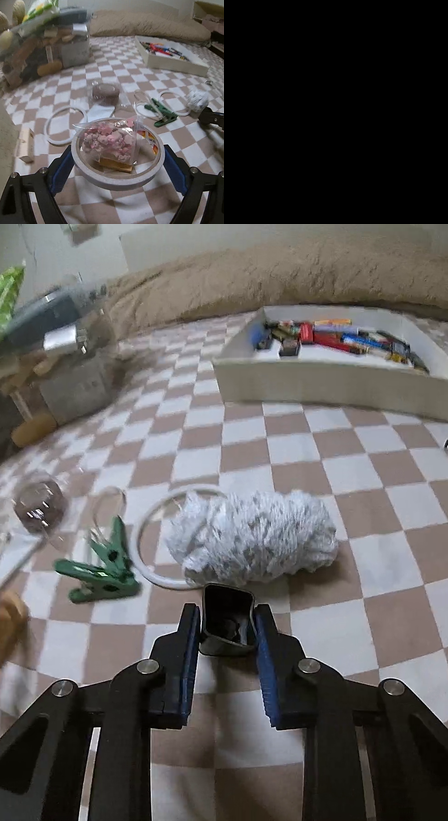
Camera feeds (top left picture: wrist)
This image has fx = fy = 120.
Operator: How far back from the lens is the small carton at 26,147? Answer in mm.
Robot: 132 millimetres
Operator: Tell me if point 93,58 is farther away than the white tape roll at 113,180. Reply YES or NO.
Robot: YES
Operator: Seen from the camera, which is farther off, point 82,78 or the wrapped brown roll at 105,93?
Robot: Point 82,78
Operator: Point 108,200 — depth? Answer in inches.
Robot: 4.2 inches
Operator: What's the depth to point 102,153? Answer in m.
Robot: 0.096 metres
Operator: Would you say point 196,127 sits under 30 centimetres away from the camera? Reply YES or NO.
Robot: YES
